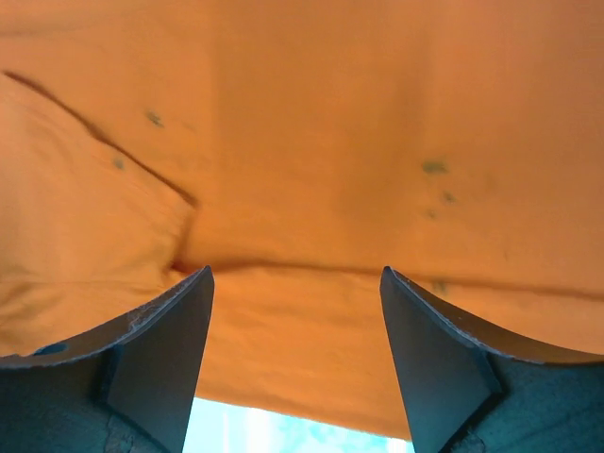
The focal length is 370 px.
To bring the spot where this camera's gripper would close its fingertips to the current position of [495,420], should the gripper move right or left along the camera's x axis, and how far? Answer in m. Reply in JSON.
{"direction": "right", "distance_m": 0.036}

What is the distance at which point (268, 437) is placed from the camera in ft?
1.00

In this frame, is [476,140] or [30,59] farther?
[30,59]

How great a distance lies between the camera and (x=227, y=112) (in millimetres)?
246

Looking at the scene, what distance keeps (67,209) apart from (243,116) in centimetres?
16.6

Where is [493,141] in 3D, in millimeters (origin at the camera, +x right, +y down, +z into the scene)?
(114, -51, 217)

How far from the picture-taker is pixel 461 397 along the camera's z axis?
75 mm

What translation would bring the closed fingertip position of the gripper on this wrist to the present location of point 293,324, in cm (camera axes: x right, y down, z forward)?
(-0.3, 5.1, 12.5)

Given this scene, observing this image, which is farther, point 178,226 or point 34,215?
point 34,215

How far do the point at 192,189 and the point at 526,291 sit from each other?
0.767 ft

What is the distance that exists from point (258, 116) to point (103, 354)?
0.652 feet

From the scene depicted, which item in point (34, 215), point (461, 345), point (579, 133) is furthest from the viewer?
point (34, 215)

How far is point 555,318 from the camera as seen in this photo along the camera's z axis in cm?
23.3

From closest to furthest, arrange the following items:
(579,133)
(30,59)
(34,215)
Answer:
1. (579,133)
2. (30,59)
3. (34,215)

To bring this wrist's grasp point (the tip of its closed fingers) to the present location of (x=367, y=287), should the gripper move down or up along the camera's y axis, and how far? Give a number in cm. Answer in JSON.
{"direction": "down", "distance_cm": 2.1}

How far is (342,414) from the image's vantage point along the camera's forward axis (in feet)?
0.93

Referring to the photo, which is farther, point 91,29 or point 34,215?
point 34,215

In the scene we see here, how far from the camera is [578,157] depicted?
0.21m

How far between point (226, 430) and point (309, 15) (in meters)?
0.32

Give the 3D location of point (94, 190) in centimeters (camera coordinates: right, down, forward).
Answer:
(-15.7, -2.8, 28.0)

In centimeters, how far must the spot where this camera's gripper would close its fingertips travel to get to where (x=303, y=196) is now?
10.8

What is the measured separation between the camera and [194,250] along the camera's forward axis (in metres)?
0.28

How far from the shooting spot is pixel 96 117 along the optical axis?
26.7 cm

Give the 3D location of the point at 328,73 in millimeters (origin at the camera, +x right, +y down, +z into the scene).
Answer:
(18, -95, 228)

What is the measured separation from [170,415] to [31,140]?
0.28 meters

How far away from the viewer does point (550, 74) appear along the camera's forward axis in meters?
0.20

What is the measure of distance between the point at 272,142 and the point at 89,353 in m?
0.19
